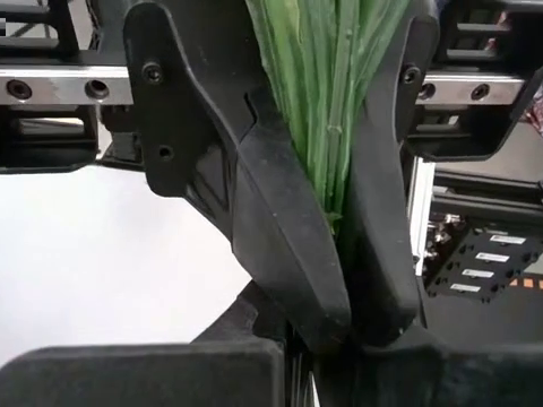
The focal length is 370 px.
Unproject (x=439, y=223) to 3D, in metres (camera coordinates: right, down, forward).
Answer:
(0.243, 0.029, 0.536)

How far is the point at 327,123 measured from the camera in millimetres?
78

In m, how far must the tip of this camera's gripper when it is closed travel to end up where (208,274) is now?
0.298

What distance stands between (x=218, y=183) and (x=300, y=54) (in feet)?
0.135

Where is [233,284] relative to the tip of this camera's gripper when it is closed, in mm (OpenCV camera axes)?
(-48, 66, 278)

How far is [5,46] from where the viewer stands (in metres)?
0.092

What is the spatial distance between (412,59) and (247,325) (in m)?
0.080

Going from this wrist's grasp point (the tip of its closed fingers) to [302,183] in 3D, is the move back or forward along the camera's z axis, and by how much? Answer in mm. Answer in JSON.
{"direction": "back", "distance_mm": 34}

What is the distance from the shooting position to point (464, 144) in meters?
0.137

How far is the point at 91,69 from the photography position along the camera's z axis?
94 mm

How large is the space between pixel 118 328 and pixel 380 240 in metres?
0.340

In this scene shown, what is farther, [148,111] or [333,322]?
[148,111]

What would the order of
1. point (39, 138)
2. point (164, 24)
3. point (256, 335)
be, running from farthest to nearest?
point (39, 138) → point (164, 24) → point (256, 335)

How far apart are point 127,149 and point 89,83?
423 mm

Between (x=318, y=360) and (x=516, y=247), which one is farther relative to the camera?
(x=516, y=247)

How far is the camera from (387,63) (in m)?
0.085

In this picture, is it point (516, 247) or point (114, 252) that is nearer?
point (114, 252)

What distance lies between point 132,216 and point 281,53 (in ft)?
1.314

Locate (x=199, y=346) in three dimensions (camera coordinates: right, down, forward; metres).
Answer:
(-0.007, 0.014, 0.036)

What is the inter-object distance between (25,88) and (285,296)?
0.284ft

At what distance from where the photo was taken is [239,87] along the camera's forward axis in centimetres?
8.1

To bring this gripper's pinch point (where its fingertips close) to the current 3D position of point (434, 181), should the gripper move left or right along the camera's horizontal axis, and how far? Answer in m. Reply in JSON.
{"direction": "right", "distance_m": 0.220}

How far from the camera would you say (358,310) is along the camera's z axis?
0.069m

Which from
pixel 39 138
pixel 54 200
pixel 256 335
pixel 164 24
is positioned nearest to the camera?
pixel 256 335

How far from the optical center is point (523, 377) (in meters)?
0.036

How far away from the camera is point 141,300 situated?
0.365 m

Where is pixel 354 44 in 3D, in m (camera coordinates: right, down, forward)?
(0.017, -0.032, 0.075)
